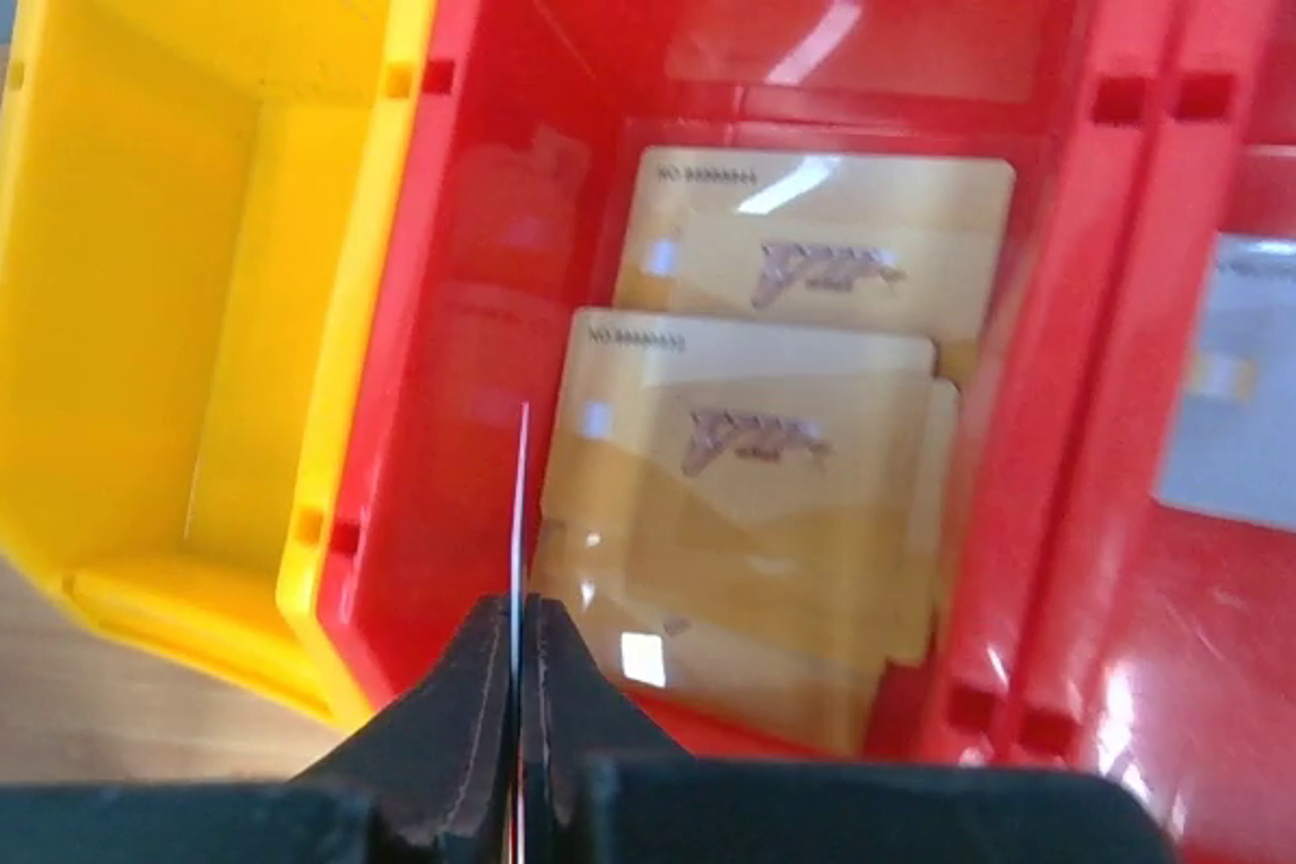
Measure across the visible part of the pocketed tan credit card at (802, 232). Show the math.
Real span ≈ 8.6 cm
Edge pixels: (635, 196), (993, 273)
Span in the image = √((993 − 635)² + (273 − 196)²) = 366 px
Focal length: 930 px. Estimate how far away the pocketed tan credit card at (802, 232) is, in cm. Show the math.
Distance from the camera = focal length × real span ÷ span in the image = 930 × 8.6 ÷ 366 = 21.9 cm
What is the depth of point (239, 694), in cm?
29.0
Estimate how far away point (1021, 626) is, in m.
0.13
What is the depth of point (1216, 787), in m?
0.18
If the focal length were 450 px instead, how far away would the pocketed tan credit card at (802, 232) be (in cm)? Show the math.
Distance from the camera = focal length × real span ÷ span in the image = 450 × 8.6 ÷ 366 = 10.6 cm
